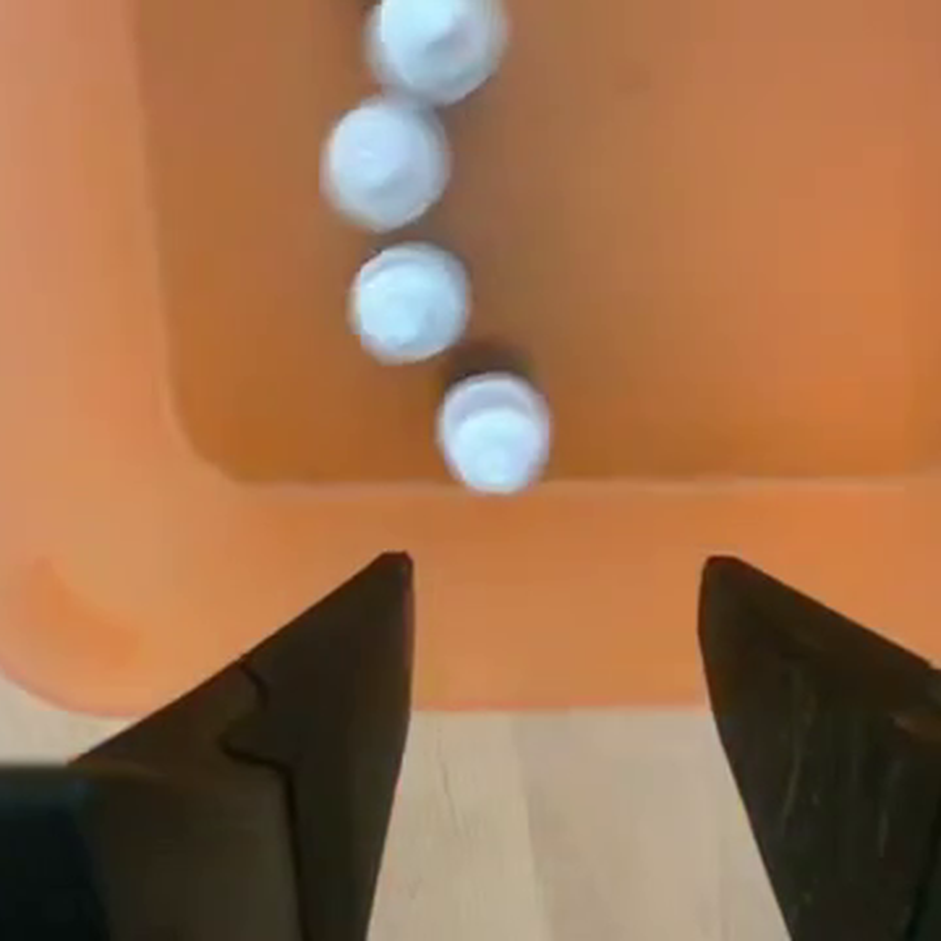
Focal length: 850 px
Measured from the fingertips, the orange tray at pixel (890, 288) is 112 mm away.
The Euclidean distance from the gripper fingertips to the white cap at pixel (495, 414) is 44 mm.
